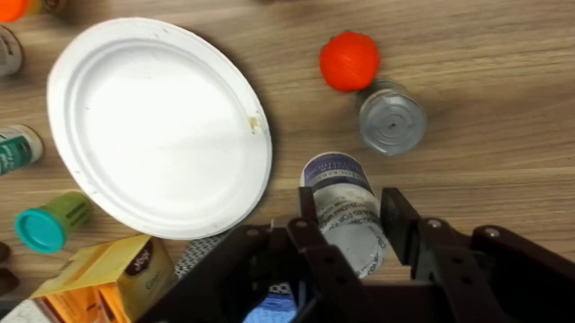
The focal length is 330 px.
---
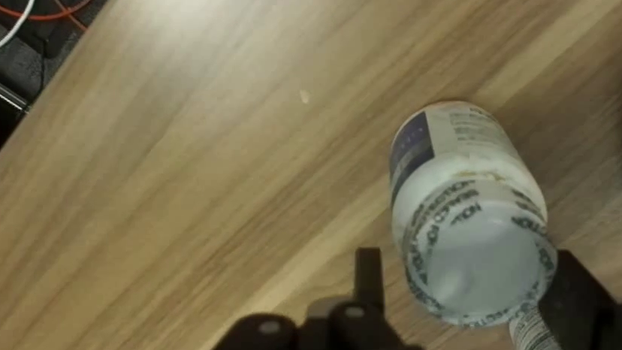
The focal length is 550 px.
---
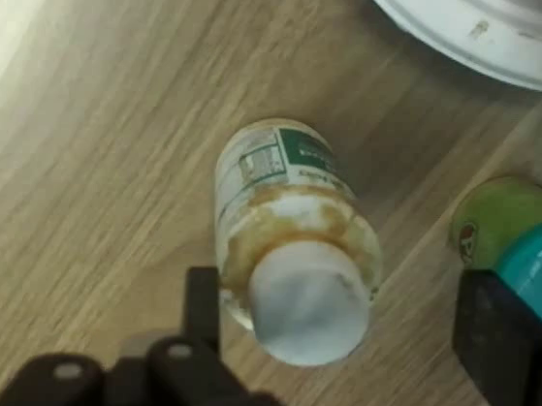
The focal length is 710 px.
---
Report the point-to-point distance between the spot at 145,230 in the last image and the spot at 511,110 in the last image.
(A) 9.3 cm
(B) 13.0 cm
(B) 13.0 cm
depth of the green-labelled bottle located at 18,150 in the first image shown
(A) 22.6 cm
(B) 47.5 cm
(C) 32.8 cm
(C) 32.8 cm
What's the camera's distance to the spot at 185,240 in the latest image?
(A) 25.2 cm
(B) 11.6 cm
(A) 25.2 cm
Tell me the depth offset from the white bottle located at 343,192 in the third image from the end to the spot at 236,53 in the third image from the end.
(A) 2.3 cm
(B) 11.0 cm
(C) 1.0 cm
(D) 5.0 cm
(B) 11.0 cm
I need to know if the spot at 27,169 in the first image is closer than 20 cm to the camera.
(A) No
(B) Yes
(A) No
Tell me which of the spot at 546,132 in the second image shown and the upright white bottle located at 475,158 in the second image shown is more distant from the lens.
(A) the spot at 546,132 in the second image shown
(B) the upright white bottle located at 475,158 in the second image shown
(A) the spot at 546,132 in the second image shown
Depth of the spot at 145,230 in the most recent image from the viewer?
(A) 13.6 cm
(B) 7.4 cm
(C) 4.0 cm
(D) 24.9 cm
(D) 24.9 cm
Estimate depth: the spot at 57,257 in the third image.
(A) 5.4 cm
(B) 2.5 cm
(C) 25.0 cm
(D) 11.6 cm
(C) 25.0 cm
